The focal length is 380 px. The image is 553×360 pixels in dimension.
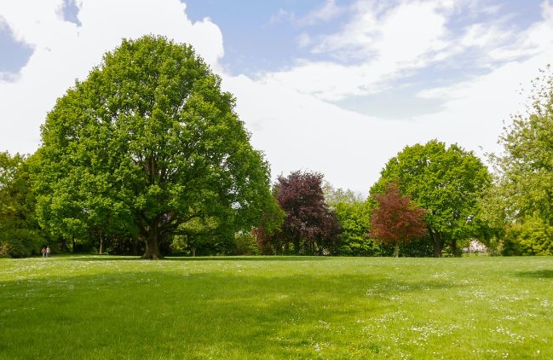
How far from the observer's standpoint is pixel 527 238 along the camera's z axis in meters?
67.9

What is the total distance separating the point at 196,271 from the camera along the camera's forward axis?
27.9 meters

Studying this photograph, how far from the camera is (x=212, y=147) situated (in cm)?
4084

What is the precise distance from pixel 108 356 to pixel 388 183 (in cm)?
5871

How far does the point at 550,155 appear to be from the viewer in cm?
2313

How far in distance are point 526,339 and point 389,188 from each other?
52.4 meters

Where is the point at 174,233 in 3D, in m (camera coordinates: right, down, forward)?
(-13.31, 6.94, 50.89)

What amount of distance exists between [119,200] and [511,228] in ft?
219

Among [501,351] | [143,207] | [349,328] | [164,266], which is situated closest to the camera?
[501,351]

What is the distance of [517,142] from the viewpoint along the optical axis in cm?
2559

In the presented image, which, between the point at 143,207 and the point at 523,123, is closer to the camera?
the point at 523,123

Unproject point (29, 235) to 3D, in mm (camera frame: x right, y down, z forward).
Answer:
(-40068, 9034, 64286)

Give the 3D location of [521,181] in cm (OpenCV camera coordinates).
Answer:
(1568, 8, 2398)

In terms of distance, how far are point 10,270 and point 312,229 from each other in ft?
154

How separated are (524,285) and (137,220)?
37.6 m

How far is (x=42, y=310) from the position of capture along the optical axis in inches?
584

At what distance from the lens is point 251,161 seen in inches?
1715

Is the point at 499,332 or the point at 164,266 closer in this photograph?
the point at 499,332

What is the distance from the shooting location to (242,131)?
152ft

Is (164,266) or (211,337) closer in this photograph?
(211,337)

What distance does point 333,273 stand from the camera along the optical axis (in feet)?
93.3

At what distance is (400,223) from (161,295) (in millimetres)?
46516

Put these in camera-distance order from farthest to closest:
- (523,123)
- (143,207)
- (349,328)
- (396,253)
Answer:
1. (396,253)
2. (143,207)
3. (523,123)
4. (349,328)
